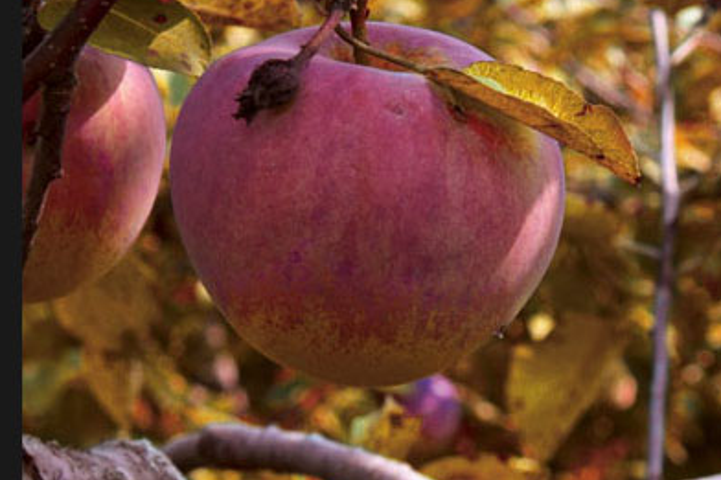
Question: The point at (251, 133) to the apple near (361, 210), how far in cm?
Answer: 2.8

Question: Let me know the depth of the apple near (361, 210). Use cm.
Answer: 40.6

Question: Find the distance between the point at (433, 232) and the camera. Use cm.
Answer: 41.1

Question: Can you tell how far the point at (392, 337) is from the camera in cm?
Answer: 41.6

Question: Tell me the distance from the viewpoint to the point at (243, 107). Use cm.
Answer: 41.2

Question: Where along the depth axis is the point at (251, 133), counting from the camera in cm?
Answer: 41.4

